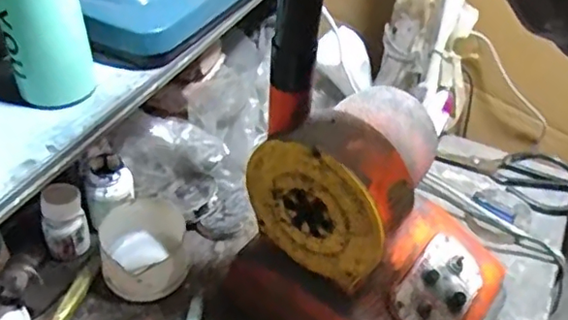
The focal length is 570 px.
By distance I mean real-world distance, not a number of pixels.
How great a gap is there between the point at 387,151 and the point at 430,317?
0.552 feet

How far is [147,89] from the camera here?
1.784 feet

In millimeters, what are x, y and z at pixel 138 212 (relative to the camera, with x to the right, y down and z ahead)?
(-156, 56, 613)

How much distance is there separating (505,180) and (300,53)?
434mm

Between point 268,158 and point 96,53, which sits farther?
point 96,53

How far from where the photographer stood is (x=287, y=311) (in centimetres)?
52.7

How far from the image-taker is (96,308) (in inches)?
22.52

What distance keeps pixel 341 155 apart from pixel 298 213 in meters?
0.078

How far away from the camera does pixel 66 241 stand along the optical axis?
23.39 inches

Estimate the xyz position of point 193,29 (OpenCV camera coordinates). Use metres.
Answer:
(-0.090, -0.129, 0.569)

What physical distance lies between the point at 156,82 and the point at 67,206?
15.3 centimetres

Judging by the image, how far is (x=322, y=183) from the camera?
0.441 meters

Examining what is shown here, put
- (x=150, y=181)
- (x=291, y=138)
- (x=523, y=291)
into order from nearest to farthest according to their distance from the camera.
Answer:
(x=291, y=138)
(x=523, y=291)
(x=150, y=181)

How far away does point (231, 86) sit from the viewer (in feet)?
2.281

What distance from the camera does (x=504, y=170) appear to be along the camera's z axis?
0.750m

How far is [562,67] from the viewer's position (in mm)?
719

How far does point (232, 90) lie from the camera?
697mm

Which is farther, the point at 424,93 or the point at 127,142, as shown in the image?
the point at 424,93

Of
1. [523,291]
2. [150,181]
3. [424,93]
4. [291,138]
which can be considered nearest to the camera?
[291,138]

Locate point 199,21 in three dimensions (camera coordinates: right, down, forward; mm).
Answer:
(-85, -138, 573)

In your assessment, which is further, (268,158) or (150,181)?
(150,181)

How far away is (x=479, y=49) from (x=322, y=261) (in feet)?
1.425
